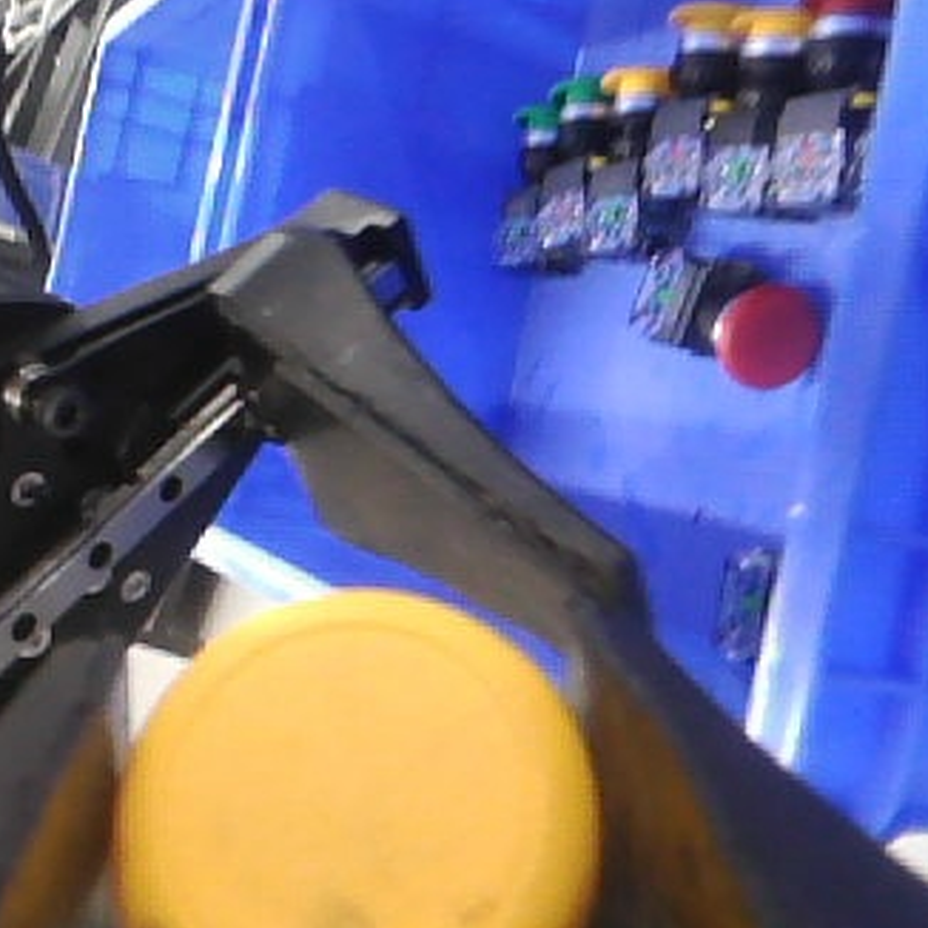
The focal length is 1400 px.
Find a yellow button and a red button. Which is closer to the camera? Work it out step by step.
Yellow button: pixel (360, 818), depth ~ 10.5 cm
Red button: pixel (770, 328), depth ~ 49.1 cm
Compare the depths: 10.5 < 49.1
Closer: yellow button
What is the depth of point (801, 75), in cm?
49.8
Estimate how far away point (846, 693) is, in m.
0.252
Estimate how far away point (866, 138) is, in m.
0.465
